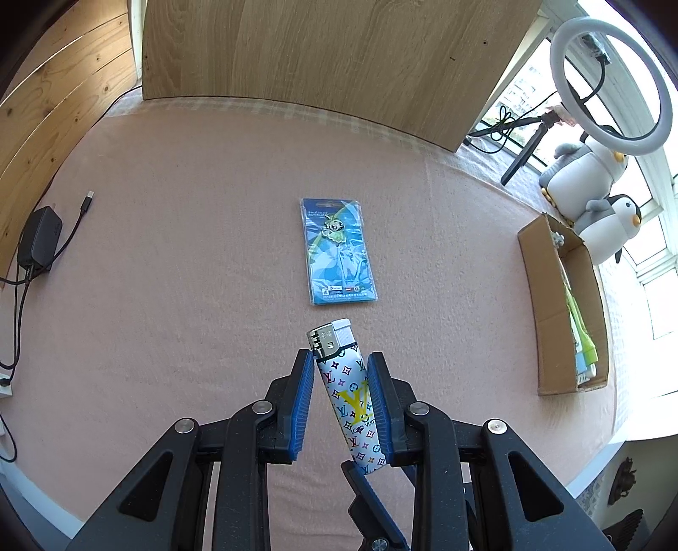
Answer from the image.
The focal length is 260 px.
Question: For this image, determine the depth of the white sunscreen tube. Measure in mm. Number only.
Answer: white sunscreen tube not found

Question: Tell me the distance from the viewpoint to the open cardboard box. Measure in mm. Number only.
Answer: 285

Question: What's the depth of the spot at <152, 358> in this frame, in mm? Number only.
Answer: 177

